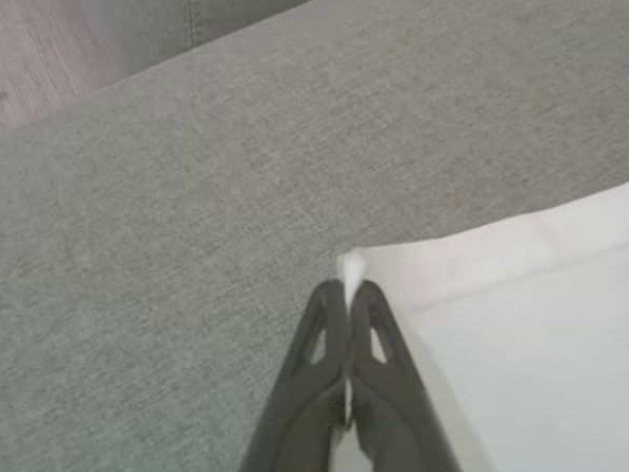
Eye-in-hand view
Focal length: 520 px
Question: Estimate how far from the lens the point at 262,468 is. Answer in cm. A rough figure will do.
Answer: Around 6 cm

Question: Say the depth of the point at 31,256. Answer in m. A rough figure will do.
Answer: Around 0.14 m

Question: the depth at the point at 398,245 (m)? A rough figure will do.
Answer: Around 0.14 m

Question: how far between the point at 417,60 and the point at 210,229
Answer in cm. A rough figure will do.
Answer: Around 9 cm

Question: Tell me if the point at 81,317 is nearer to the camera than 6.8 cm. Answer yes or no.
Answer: No

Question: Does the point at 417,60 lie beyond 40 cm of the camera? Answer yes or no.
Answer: No

